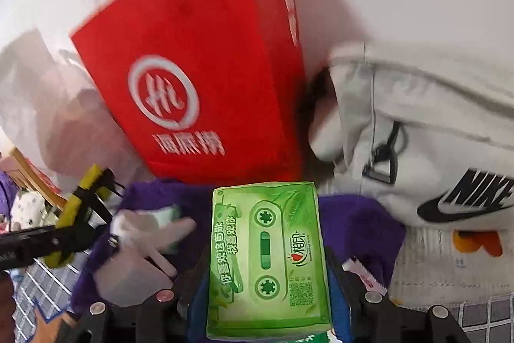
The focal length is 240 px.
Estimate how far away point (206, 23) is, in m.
0.141
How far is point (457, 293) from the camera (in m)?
0.170
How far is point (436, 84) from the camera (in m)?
0.139
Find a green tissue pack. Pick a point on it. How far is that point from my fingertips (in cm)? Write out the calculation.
Where the fingertips would meet: pixel (271, 256), depth ≈ 12.9 cm
Green tissue pack: pixel (267, 282), depth ≈ 9.2 cm
Forward = object depth - fingertip depth = 9.2 - 12.9 = -3.7 cm
Right of the fingertips ≈ -0.2 cm
Down from the fingertips ≈ 0.1 cm
Straight-line distance = √(forward² + right² + down²) = √((-3.7)² + (-0.2)² + 0.1²) = 3.7 cm
